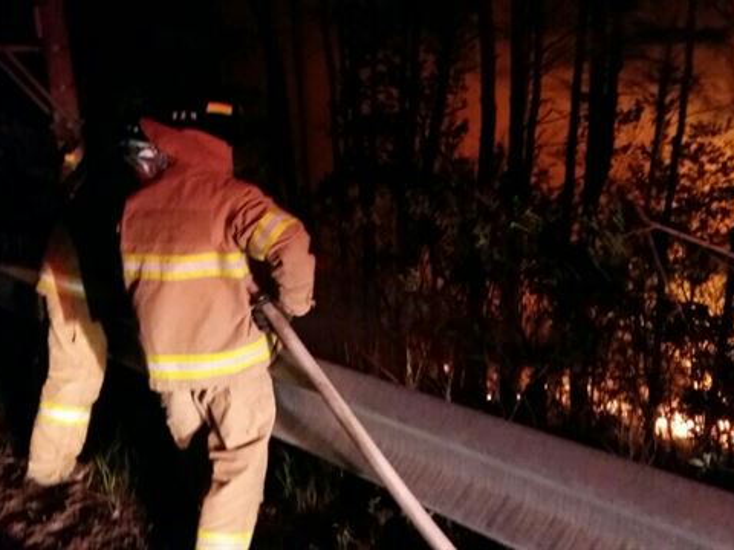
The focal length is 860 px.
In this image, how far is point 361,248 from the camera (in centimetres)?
623

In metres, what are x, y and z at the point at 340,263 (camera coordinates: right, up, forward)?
(-0.20, 0.08, 6.37)

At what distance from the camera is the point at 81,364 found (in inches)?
139

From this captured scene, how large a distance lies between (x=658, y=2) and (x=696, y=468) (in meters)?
3.27

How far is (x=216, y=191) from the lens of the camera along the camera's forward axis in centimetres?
275

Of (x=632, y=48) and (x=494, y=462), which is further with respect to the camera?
(x=632, y=48)

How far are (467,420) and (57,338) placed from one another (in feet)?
6.02

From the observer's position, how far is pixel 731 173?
5.00m

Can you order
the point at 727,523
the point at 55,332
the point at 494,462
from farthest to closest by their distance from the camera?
the point at 55,332
the point at 494,462
the point at 727,523

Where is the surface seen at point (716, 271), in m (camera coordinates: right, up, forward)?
(1.86, 0.02, 4.61)

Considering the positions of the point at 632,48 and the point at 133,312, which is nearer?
the point at 133,312

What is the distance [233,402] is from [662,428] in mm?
2539

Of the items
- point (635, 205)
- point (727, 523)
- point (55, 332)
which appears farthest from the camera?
point (635, 205)

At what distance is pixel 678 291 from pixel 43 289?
328 cm

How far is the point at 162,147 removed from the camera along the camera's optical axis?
2.76m

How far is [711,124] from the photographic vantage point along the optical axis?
5.19m

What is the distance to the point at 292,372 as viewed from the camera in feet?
9.97

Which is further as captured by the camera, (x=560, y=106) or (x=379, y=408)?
(x=560, y=106)

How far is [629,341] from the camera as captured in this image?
4.89 meters

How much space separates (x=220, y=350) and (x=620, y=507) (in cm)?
136

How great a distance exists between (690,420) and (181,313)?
295cm

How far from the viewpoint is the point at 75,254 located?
11.4 ft

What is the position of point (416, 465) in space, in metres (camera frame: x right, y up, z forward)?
(0.15, -0.57, 2.58)
